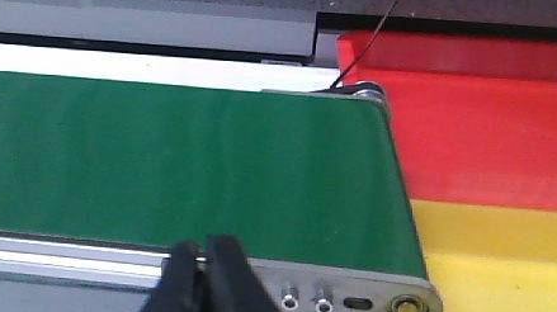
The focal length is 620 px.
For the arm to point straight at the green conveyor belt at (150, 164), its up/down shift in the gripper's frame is 6.4cm down.
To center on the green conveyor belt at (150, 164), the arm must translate left.
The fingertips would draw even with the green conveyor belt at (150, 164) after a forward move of 19.3cm.
